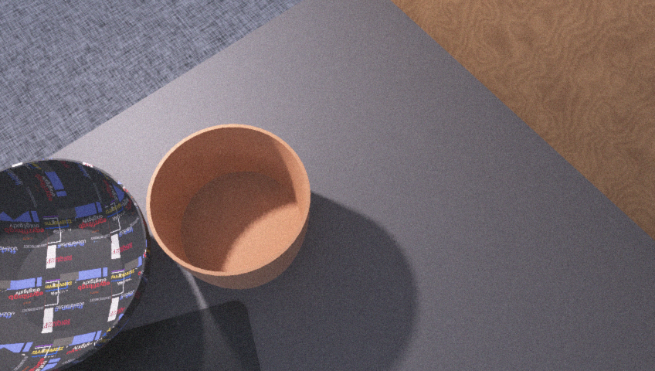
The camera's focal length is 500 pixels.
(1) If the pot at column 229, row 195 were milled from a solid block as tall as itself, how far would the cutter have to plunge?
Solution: approx. 93 mm
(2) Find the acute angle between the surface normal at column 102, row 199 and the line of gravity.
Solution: approx. 52 degrees
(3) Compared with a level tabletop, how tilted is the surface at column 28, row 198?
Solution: approx. 56 degrees
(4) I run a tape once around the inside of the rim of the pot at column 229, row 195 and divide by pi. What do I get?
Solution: approx. 148 mm
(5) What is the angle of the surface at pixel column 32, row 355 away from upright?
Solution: approx. 44 degrees
